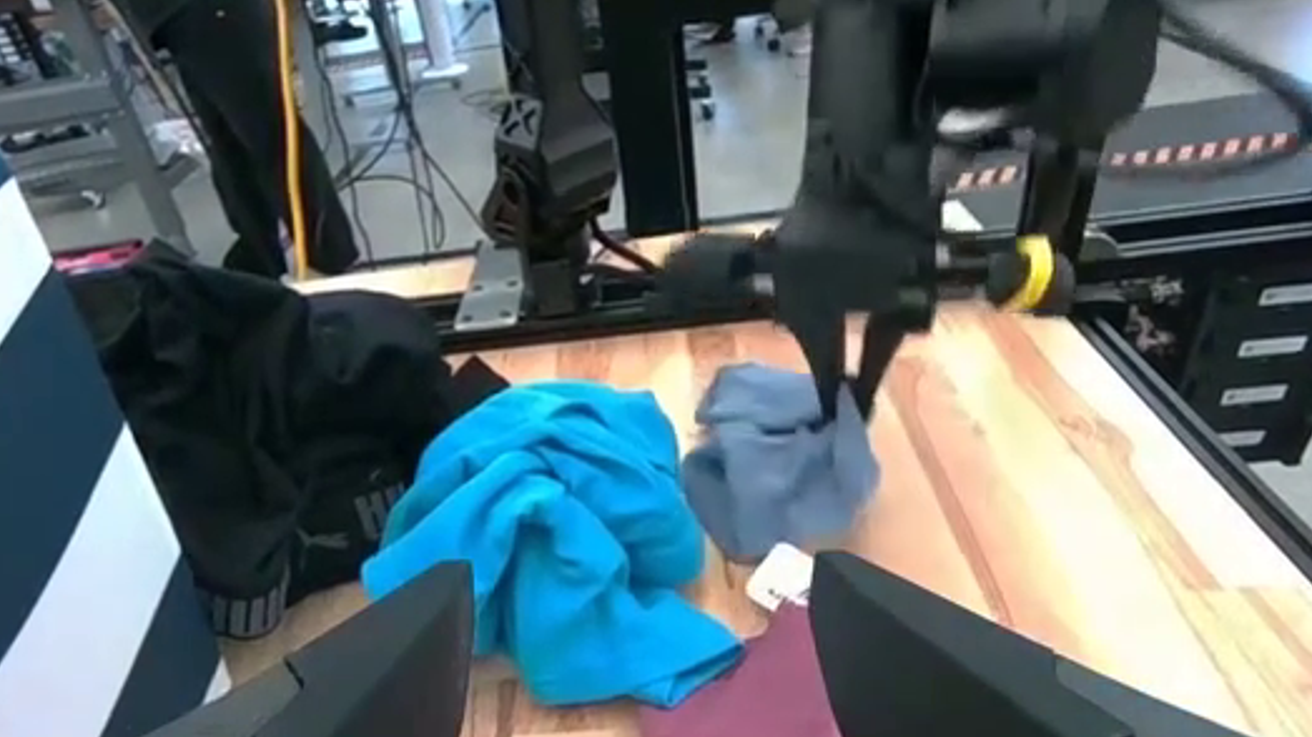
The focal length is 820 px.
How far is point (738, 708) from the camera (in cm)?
32.8
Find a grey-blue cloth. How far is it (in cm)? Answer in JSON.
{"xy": [776, 470], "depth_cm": 42.4}
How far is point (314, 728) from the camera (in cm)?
6.1
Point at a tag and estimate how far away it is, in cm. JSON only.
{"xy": [776, 575], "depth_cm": 41.1}
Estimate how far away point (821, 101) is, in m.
0.352
